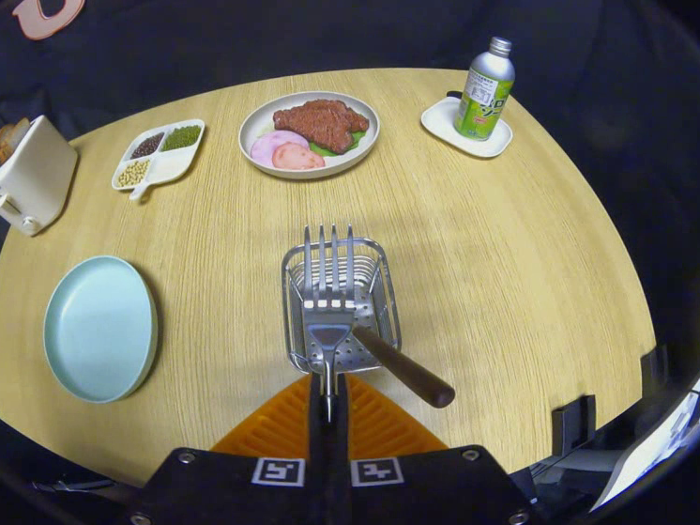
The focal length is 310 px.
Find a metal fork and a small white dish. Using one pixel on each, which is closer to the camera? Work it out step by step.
Metal fork: at (327, 304), depth ≈ 15.7 cm
Small white dish: at (257, 126), depth ≈ 43.2 cm
Depths: 15.7 < 43.2
Answer: metal fork
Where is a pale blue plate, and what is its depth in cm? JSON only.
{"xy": [98, 326], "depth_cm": 30.0}
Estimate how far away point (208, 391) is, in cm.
27.0
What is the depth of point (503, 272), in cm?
29.2
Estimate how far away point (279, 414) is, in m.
0.102
